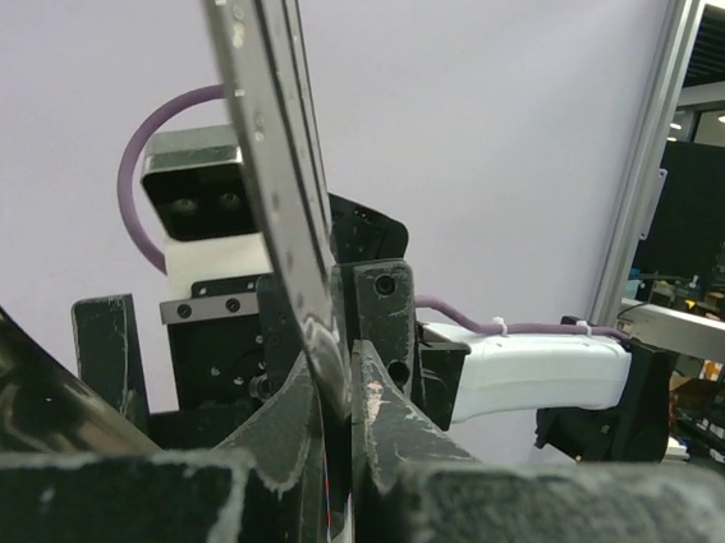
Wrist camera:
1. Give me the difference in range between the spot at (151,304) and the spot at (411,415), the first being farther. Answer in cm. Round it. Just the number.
59
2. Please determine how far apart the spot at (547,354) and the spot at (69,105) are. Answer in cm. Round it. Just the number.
57
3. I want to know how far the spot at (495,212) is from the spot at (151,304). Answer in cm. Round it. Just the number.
46
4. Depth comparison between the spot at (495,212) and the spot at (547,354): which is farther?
spot at (495,212)
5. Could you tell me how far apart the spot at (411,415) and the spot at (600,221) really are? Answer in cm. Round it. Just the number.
75
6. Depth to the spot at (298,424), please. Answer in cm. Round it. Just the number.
9
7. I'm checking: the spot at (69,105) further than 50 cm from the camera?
yes
